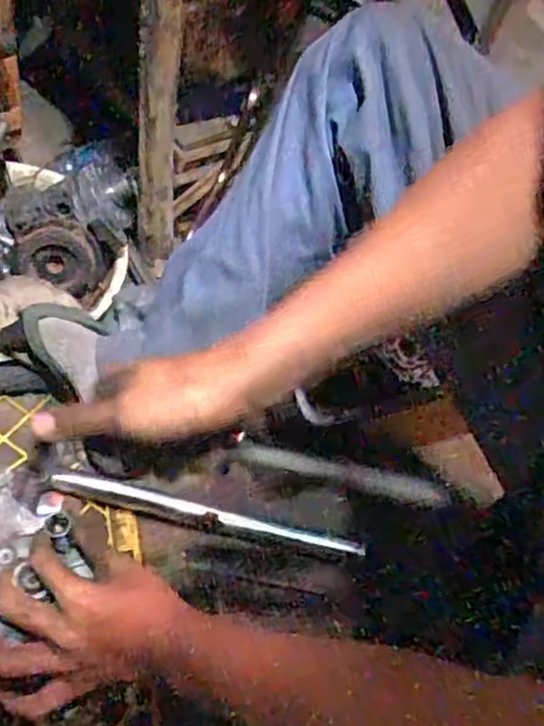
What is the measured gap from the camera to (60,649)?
43.9 centimetres

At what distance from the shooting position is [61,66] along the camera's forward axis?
0.958 m

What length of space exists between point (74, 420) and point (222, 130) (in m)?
0.613

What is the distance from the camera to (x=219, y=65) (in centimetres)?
79.4

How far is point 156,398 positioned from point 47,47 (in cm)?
77.3

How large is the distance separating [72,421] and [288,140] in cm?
36.3

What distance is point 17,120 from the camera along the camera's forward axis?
3.104 feet

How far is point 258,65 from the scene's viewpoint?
82.4cm

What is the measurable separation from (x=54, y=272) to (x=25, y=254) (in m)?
0.043

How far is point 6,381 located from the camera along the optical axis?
2.406ft

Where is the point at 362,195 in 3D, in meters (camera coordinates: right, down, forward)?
(0.072, -0.149, 0.627)

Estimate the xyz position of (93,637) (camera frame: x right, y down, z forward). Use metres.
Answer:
(-0.123, 0.185, 0.448)

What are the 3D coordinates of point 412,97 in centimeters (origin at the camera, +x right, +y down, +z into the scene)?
(11.1, -22.7, 60.8)

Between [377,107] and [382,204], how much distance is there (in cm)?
8.2

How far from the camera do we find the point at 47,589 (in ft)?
1.503

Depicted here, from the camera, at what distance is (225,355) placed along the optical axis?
394 millimetres

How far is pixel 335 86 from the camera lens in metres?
0.603
